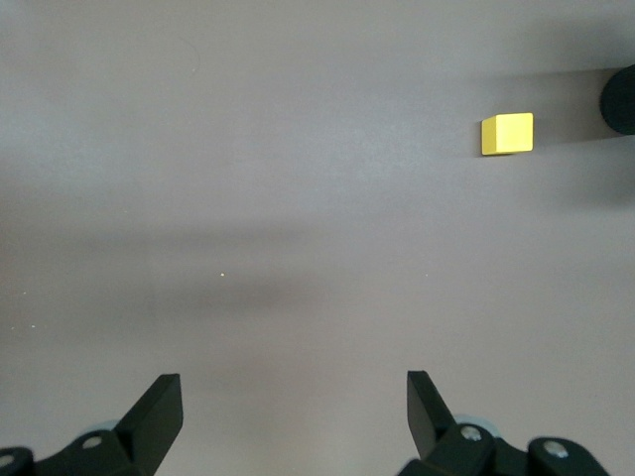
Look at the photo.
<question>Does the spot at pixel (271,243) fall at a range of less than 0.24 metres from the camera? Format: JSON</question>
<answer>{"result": false}</answer>
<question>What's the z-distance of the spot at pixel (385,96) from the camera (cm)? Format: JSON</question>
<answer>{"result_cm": 54.9}</answer>
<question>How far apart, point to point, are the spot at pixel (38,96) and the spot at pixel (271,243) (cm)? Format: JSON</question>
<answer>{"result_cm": 39.7}</answer>
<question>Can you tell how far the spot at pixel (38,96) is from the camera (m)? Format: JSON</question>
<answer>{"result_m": 0.549}</answer>
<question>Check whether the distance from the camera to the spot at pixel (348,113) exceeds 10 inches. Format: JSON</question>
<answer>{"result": true}</answer>
